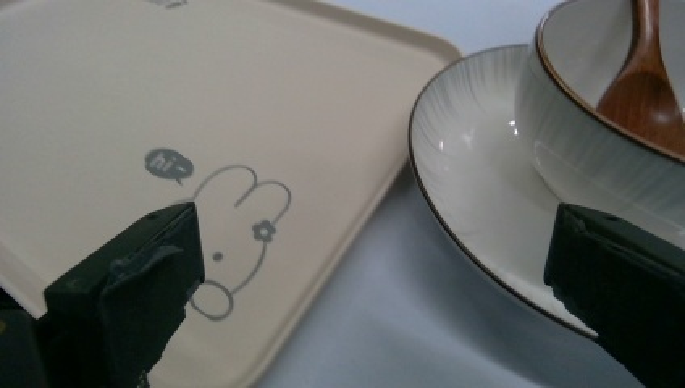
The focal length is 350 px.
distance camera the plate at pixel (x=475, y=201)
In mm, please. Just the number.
174
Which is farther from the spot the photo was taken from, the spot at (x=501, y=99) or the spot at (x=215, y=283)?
spot at (x=501, y=99)
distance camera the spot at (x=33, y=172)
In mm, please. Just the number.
194
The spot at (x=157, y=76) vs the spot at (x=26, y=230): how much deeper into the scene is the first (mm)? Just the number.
72
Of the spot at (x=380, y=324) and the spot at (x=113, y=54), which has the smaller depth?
spot at (x=380, y=324)
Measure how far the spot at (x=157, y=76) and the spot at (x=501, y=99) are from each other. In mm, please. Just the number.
230
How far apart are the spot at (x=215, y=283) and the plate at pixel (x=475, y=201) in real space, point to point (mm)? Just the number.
128
